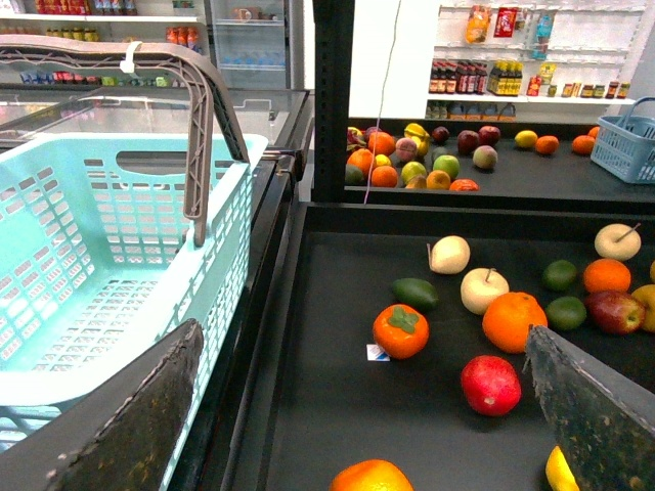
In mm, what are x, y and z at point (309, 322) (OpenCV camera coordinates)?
(-30, 128, 719)

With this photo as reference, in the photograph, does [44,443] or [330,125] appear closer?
[44,443]

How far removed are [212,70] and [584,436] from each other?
11.25 inches

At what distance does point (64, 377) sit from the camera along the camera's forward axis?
17.6cm

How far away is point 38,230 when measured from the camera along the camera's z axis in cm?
43.9

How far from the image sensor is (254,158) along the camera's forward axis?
1.330 ft

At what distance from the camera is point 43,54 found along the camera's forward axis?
0.280m

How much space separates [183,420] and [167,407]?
0.010 metres

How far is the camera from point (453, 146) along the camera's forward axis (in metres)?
1.618

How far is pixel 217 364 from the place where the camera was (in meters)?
0.429

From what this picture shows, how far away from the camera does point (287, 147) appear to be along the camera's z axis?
3.474 feet

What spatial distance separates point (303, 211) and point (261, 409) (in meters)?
0.534

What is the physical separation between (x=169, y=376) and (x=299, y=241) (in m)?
0.741

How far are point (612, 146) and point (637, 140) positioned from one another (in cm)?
11.8

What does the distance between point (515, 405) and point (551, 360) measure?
22.44 inches

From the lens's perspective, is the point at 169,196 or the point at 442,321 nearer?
the point at 169,196

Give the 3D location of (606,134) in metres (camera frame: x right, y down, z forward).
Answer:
(0.990, -0.409, 1.431)

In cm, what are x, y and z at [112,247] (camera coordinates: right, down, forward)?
(-29.2, -0.4, 55.1)

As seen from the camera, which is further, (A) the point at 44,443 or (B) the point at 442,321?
(B) the point at 442,321

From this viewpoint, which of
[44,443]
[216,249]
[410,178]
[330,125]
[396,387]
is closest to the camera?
[44,443]

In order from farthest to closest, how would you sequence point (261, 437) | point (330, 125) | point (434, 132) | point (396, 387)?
1. point (434, 132)
2. point (330, 125)
3. point (396, 387)
4. point (261, 437)

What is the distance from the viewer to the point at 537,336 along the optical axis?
96 mm

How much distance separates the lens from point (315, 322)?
0.720m
